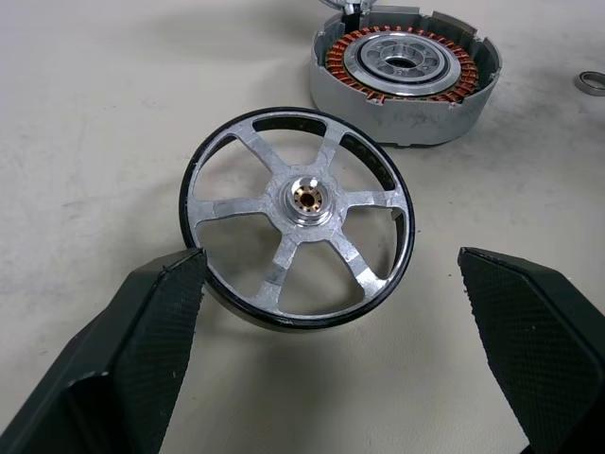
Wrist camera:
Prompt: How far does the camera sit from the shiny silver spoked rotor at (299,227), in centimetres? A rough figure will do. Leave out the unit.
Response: 12

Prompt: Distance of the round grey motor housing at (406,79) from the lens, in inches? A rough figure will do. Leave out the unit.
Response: 7

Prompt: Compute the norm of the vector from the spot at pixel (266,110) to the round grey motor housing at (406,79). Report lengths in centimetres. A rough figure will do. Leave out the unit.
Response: 8

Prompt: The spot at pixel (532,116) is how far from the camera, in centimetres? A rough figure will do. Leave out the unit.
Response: 20

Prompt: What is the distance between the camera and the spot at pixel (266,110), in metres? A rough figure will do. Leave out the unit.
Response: 0.14

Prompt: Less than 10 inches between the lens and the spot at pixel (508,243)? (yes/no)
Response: yes

